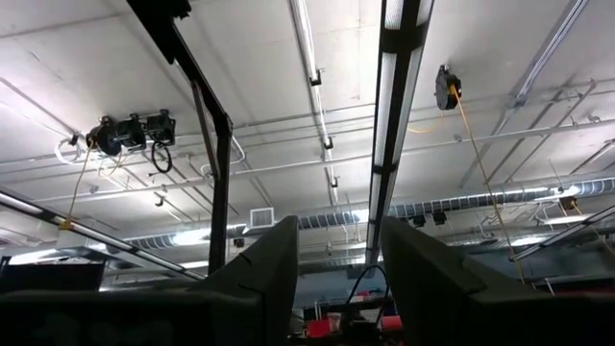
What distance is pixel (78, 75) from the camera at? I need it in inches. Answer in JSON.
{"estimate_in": 88.9}

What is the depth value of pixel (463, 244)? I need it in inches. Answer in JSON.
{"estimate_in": 192.9}

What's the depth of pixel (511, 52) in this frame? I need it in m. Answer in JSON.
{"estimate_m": 2.278}

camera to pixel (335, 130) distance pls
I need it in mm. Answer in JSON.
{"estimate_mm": 3036}

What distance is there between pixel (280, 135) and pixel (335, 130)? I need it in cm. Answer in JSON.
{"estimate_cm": 55.4}

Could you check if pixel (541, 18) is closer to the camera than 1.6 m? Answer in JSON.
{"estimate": false}

